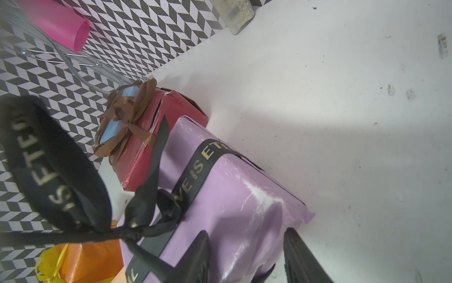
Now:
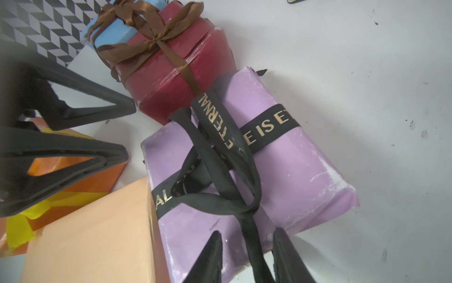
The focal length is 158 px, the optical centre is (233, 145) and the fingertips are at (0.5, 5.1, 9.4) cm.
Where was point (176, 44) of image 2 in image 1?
[143, 120]
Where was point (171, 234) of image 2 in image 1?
out of view
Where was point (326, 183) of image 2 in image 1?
[253, 207]
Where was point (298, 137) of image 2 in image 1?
[223, 166]
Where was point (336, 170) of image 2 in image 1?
[262, 186]
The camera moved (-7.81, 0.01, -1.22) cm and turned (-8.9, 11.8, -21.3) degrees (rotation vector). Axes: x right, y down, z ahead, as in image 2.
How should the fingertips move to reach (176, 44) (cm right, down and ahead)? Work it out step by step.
In image 1: (143, 120)
Lens distortion: small
Without the rotation = (143, 120) rotated by (8.9, -11.8, 21.3) degrees = (112, 43)
Disparity in x = 112 - 176 = -64 px
Pixels from centre = 112 - 233 = -121 px
Depth = (focal length * move right - pixels from centre * move ahead) / disparity = (158 * (-7.81) - (-121) * (-1.22)) / (-64) = (-1233.98 - 147.62) / (-64) = -1381.6 / (-64) = 21.6 cm
Right of the camera: about -7.8 cm
Down from the camera: about -12.9 cm
From the fingertips = (right, down, depth) - fingertips = (-7.8, -12.9, 21.6) - (0.5, 5.1, 9.4) = (-8.3, -18.0, 12.2) cm
Would closing now pinch that exact spot? no
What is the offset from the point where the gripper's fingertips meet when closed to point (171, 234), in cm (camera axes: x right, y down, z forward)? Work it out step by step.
In image 1: out of view, so can't triangulate
Depth by eye: about 12.2 cm
Right of the camera: about -4.8 cm
Down from the camera: about 6.4 cm
From the fingertips = (right, down, depth) - fingertips = (-4.8, 6.4, 12.2) - (0.5, 5.1, 9.4) = (-5.3, 1.3, 2.8) cm
Would closing now pinch that exact spot? no
